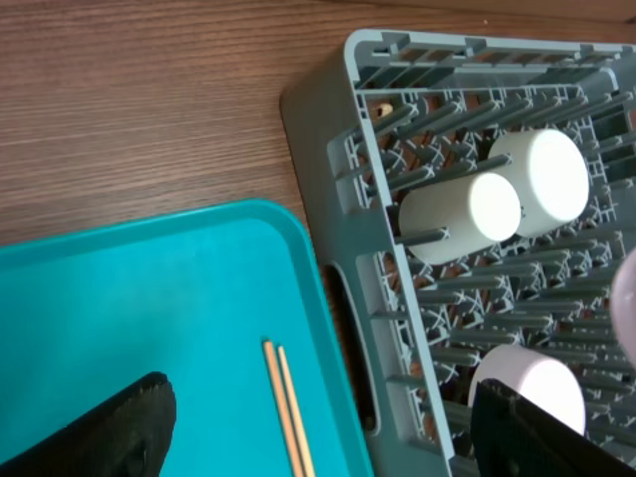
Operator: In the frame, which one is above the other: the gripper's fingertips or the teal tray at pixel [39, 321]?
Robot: the teal tray at pixel [39, 321]
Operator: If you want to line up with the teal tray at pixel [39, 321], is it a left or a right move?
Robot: left
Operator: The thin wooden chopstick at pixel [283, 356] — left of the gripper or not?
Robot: yes
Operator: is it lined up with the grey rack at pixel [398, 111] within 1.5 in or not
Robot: no
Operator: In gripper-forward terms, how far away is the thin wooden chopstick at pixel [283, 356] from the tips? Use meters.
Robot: 0.210 m
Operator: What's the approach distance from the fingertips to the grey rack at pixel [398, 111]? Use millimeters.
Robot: 298 mm
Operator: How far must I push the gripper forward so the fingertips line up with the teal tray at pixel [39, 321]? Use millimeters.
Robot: 162 mm
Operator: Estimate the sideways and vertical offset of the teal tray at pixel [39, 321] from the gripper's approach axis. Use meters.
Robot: left by 0.189 m, then down by 0.101 m
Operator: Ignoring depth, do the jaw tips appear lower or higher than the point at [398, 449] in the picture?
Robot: higher
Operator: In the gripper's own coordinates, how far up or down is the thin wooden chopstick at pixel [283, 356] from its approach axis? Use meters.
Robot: down by 0.171 m
